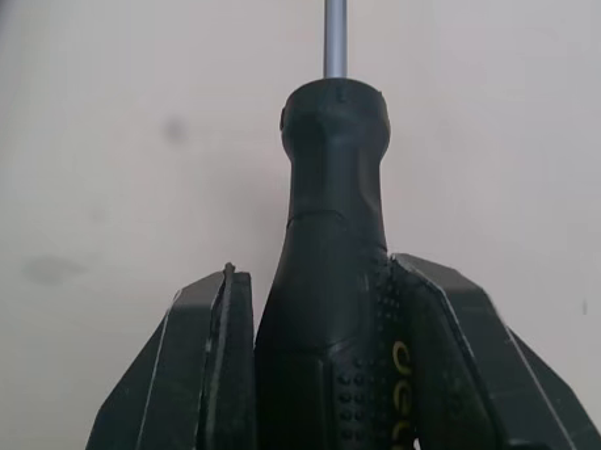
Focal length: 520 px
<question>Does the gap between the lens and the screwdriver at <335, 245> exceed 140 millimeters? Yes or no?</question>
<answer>No.</answer>
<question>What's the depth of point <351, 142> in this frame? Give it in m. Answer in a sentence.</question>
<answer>Relative to the camera, point <351, 142> sits at a depth of 0.095 meters.</answer>
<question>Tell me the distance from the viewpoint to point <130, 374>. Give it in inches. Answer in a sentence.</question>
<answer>The depth of point <130, 374> is 2.5 inches.</answer>
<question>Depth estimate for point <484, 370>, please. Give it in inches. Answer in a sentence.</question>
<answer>Along the camera's viewing axis, point <484, 370> is 2.5 inches out.</answer>
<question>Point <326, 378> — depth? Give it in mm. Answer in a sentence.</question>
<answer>In camera coordinates, point <326, 378> has a depth of 75 millimeters.</answer>
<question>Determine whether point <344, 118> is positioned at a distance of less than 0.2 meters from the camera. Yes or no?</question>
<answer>Yes.</answer>
